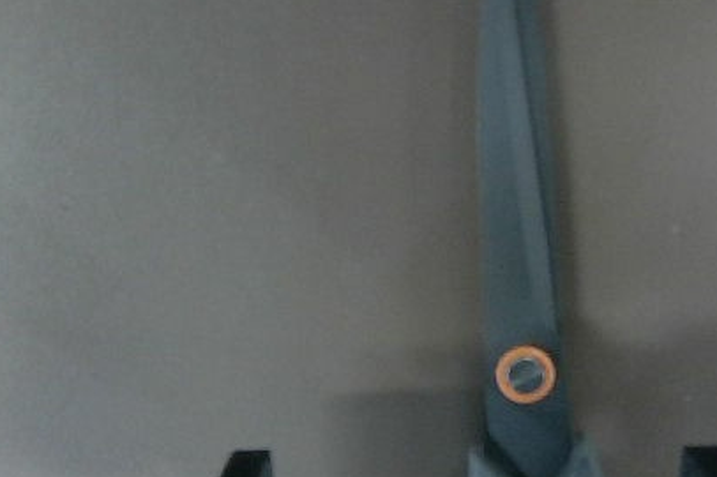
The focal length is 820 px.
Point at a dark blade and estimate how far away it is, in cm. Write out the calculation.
Position in the image: (532, 435)
Endpoints: (483, 200), (552, 195)
Size in pixels = √((552 - 483)² + (200 - 195)²) = 69 px
True size ≈ 1.2 cm
Distance from the camera = focal length · true size / size in pixels = 820 · 1.2 / 69 = 14.3 cm
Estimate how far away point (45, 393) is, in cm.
16.2
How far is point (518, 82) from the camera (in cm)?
14.2
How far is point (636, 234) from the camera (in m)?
0.15
